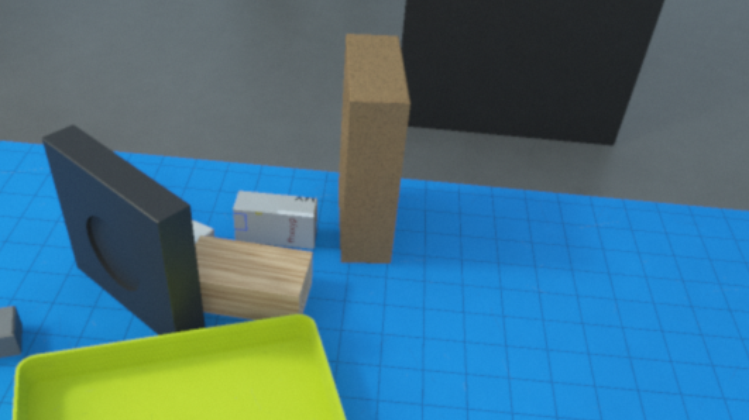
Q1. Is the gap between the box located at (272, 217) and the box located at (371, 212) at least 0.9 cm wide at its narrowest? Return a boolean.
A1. True

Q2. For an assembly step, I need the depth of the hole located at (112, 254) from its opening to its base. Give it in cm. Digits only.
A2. 0.3

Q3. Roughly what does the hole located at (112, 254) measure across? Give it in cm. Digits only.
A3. 4.8

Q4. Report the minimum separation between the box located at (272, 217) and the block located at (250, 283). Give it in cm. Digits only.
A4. 2.7

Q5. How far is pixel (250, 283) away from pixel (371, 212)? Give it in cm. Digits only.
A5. 8.9

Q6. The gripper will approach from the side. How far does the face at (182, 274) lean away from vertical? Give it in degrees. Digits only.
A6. 0

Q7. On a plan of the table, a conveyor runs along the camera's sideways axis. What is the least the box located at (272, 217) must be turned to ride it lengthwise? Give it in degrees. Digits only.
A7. 3

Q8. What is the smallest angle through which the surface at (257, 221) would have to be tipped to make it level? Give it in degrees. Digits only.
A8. 90

